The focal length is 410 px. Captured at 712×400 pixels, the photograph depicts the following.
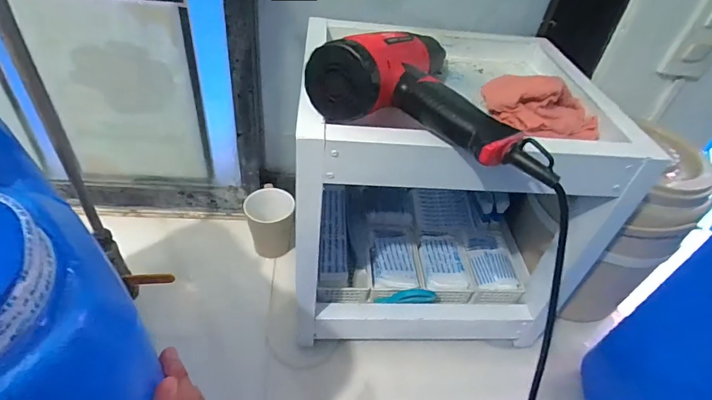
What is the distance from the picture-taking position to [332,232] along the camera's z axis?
648 millimetres

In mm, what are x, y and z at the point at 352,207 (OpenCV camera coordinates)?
(-6, 12, 691)

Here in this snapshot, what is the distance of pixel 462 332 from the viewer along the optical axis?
0.59 meters

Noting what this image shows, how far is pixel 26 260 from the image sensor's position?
0.18 m

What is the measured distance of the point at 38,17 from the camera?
1.765 feet

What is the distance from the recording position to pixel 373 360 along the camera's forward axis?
60.0 centimetres

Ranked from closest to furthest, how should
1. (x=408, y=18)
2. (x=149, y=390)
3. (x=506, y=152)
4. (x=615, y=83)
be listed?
(x=149, y=390) → (x=506, y=152) → (x=408, y=18) → (x=615, y=83)

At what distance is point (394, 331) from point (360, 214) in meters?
0.20

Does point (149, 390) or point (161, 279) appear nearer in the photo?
point (149, 390)

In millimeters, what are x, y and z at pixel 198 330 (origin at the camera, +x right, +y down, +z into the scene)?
(-227, 187, 592)

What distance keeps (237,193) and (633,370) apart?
64.2 centimetres

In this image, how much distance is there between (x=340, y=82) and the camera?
0.36 metres

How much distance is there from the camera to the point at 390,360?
612 mm

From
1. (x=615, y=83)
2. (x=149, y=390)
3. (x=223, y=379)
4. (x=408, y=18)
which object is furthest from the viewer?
(x=615, y=83)

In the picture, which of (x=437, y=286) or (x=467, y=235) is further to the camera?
(x=467, y=235)

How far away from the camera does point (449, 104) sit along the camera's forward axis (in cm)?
36.9

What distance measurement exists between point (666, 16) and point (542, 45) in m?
0.19

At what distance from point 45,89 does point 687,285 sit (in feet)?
2.81

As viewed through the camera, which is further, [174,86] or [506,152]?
[174,86]

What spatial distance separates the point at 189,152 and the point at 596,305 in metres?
0.74

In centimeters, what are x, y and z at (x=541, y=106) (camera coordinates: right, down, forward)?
(20.4, -10.3, 45.2)

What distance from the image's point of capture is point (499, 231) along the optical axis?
680mm

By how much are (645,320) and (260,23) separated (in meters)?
0.63
